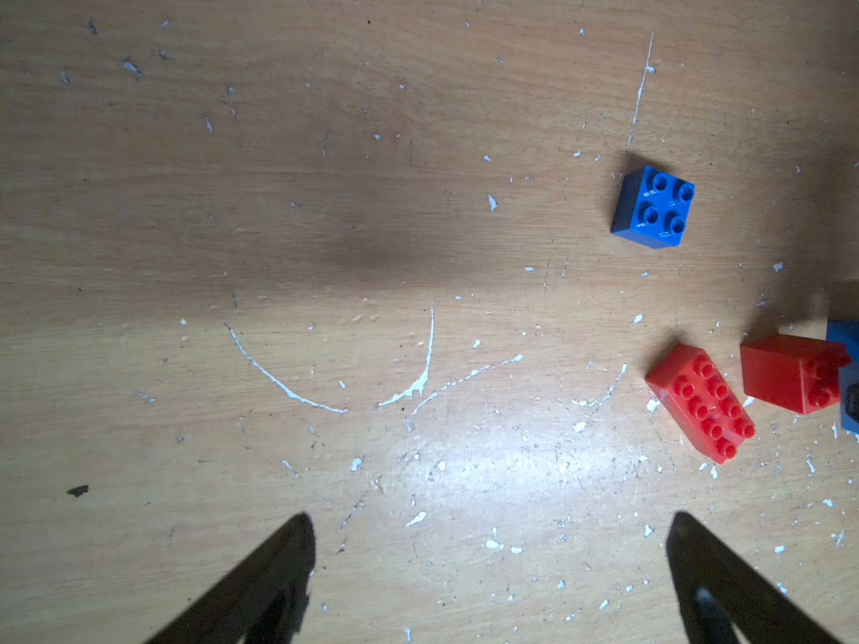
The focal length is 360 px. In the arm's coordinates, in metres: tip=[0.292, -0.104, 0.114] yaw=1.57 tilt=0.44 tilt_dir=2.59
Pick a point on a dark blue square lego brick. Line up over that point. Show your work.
Dark blue square lego brick: at (651, 216)
Going straight down, the gripper lands at: (431, 399)
Error right in the picture ≈ 0.117 m
Error up in the picture ≈ 0.093 m
Picture right, in the arm's axes = (cos(yaw), sin(yaw)) = (cos(1.57), sin(1.57)) = (0.001, 1.000)
Picture up, in the arm's axes = (-sin(yaw), cos(yaw)) = (-1.000, 0.001)
Move = error right · picture right + error up · picture up = 0.117 · (0.001, 1.000) + 0.093 · (-1.000, 0.001) = (-0.093, 0.117) m
Goal = tip + move = (0.292, -0.104) + (-0.093, 0.117) = (0.199, 0.013) m
Distance to move = √((-0.093)² + 0.117²) = 0.149 m
Already lined up (within 0.02 m)? 0.149 ≥ 0.02, so no
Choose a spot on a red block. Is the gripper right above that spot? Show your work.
Red block: at (687, 383)
Going straight down, the gripper lands at: (431, 399)
Error right in the picture ≈ 0.143 m
Error up in the picture ≈ 0.006 m
Picture right, in the arm's axes = (cos(yaw), sin(yaw)) = (cos(1.57), sin(1.57)) = (0.001, 1.000)
Picture up, in the arm's axes = (-sin(yaw), cos(yaw)) = (-1.000, 0.001)
Move = error right · picture right + error up · picture up = 0.143 · (0.001, 1.000) + 0.006 · (-1.000, 0.001) = (-0.006, 0.143) m
Goal = tip + move = (0.292, -0.104) + (-0.006, 0.143) = (0.286, 0.039) m
Distance to move = √((-0.006)² + 0.143²) = 0.143 m
Lined up (within 0.02 m)? 0.143 ≥ 0.02, so no
